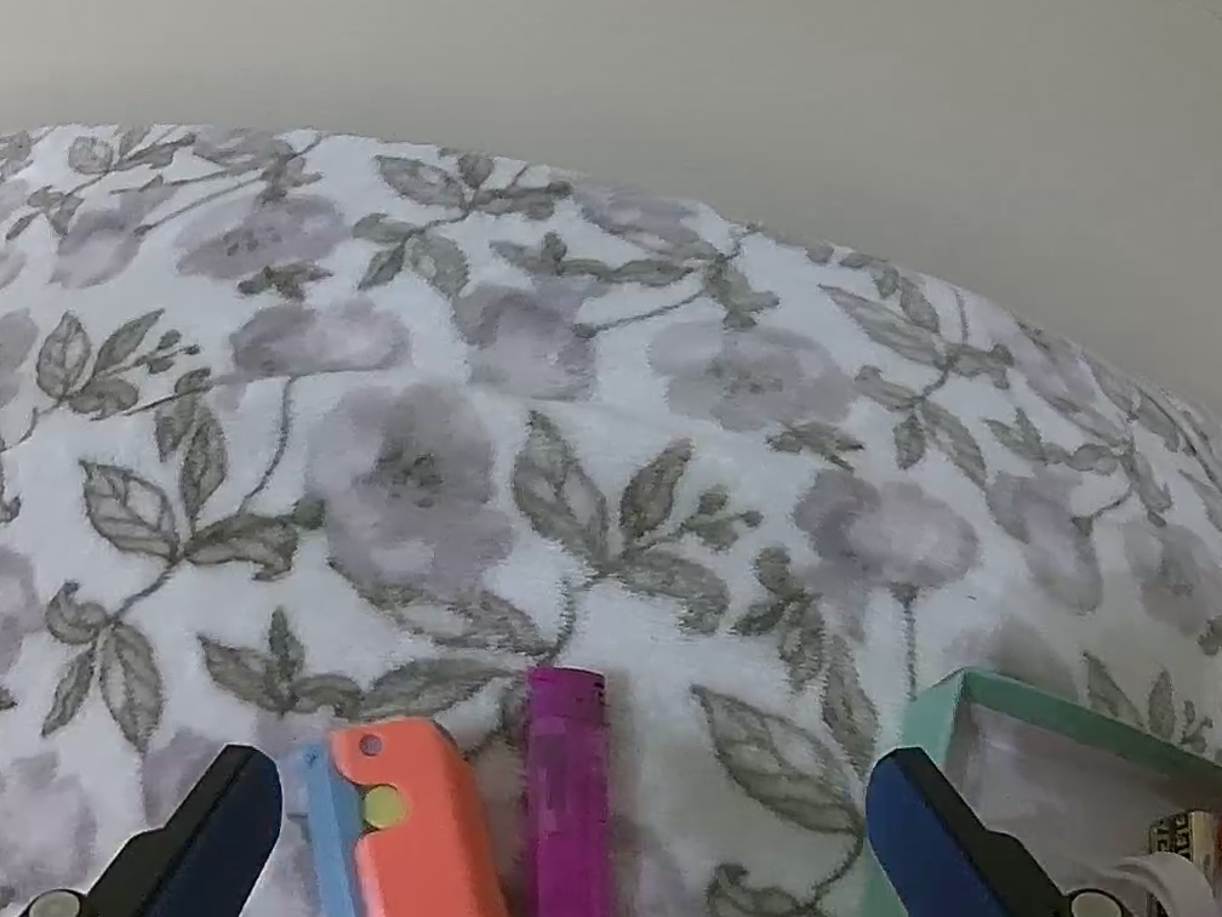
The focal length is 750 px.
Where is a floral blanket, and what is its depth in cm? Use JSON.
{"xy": [50, 466], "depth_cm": 21.8}
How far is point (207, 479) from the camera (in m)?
0.221
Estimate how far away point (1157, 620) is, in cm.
23.3
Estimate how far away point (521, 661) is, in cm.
20.3
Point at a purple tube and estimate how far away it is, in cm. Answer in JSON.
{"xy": [569, 849], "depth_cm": 17.2}
